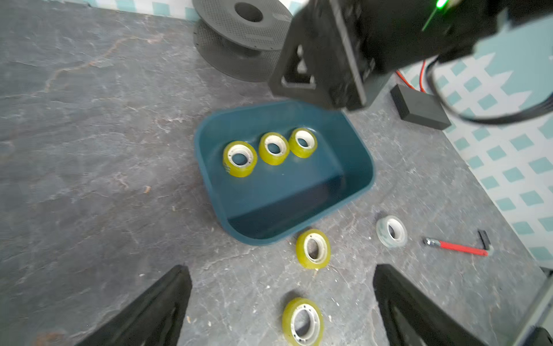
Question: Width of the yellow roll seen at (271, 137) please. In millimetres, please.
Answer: 47 millimetres.

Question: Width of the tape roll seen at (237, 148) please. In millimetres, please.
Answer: 49 millimetres.

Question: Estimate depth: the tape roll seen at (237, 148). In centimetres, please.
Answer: 28.8 centimetres.

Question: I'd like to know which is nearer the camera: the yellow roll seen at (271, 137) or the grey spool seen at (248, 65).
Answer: The yellow roll.

